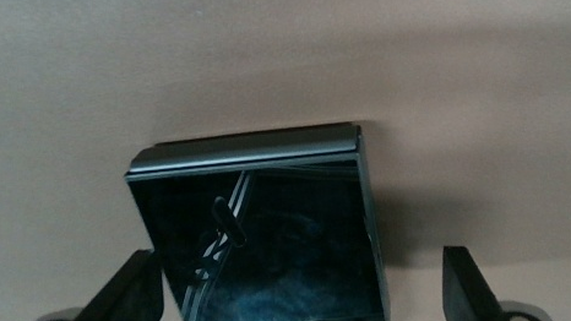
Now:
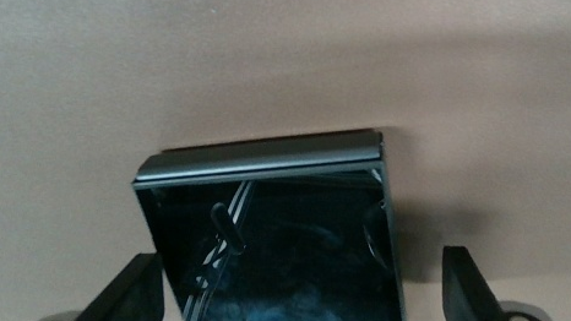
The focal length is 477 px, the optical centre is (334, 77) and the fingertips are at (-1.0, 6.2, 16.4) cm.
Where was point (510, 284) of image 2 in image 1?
[495, 271]
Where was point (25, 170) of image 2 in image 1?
[26, 163]
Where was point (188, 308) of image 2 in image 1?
[187, 298]
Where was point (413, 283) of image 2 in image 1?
[394, 269]
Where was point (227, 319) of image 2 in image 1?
[217, 302]
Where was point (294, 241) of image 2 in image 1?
[278, 228]
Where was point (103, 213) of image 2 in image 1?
[100, 204]
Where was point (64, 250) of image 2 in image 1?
[65, 239]
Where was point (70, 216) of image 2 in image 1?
[69, 207]
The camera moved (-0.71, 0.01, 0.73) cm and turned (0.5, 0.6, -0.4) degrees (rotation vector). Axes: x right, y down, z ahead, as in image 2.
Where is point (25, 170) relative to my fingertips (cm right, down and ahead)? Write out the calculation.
Match in image 1: (26, 163)
Lens distortion: small
Corrected for the turn = (26, 163) rotated by (-0.5, -0.6, 0.4) degrees = (18, 166)
Shift in x = 18 - 25 = -7 px, too small to triangulate
Depth by eye: about 14.6 cm
Right of the camera: about -9.6 cm
Down from the camera: about 2.9 cm
Offset = (right, down, depth) - fingertips = (-9.6, 2.9, 14.6) - (-1.0, 6.2, 16.4) = (-8.6, -3.3, -1.8) cm
Is that point where the fingertips would close? no
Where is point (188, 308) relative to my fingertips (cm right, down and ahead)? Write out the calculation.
Match in image 1: (187, 298)
Lens distortion: small
Corrected for the turn = (187, 298) rotated by (-0.5, -0.6, 0.4) degrees = (179, 303)
Shift in x = 179 - 188 = -9 px, too small to triangulate
Depth by eye: about 14.4 cm
Right of the camera = (x - centre x) * depth / focal length = (188 - 334) * 14.4 / 477 = -4.4 cm
Down from the camera = (y - centre y) * depth / focal length = (308 - 77) * 14.4 / 477 = 7.0 cm
Offset = (right, down, depth) - fingertips = (-4.4, 7.0, 14.4) - (-1.0, 6.2, 16.4) = (-3.4, 0.8, -2.0) cm
Is that point where the fingertips would close? maybe
